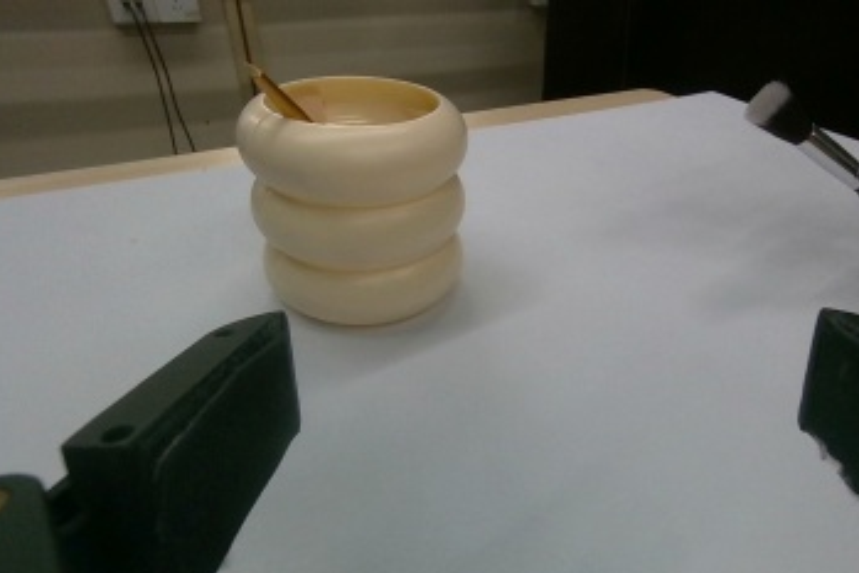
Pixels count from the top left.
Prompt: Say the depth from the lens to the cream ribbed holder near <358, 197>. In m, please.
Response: ~0.219 m

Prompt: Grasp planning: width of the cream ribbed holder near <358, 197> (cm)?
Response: ~9.6 cm

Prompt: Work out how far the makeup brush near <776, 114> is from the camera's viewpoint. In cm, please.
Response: ~27.2 cm

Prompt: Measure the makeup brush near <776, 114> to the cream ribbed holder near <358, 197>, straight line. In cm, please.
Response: ~21.4 cm

